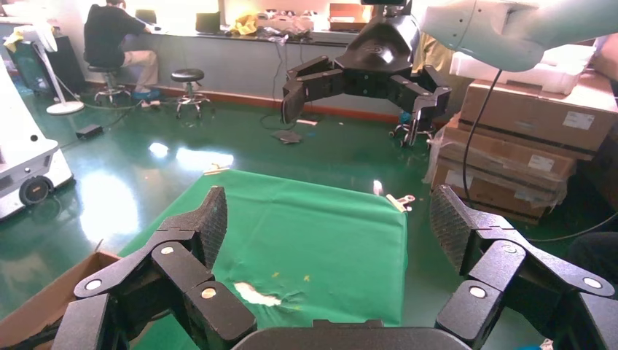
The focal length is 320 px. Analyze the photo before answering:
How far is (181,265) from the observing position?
0.10 m

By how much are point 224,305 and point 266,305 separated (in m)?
0.56

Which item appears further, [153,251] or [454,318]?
[153,251]

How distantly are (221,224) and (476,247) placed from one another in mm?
107

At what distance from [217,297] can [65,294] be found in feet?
2.31

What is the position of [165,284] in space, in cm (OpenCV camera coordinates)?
(-4.6, 3.4, 10.1)

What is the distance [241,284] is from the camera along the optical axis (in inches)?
25.21

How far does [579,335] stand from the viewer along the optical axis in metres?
0.08

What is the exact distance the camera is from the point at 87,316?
3.07 inches

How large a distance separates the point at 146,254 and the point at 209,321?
43mm

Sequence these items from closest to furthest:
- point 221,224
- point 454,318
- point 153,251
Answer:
point 454,318, point 153,251, point 221,224

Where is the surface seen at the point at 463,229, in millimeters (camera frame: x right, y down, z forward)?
(60, 20, 123)

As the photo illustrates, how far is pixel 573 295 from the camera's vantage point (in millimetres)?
88

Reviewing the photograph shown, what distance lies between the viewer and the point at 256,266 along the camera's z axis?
2.234 ft

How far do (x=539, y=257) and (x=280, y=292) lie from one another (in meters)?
0.58

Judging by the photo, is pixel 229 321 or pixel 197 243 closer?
pixel 229 321

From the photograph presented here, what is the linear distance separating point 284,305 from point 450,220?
53.2 centimetres

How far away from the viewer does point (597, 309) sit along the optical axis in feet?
0.26

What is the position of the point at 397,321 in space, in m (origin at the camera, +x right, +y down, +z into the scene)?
(0.163, 0.265, 0.587)

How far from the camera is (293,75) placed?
31.3cm

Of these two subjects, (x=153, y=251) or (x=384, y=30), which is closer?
(x=153, y=251)

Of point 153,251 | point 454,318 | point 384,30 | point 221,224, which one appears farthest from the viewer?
point 384,30

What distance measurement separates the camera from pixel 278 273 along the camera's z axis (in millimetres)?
667
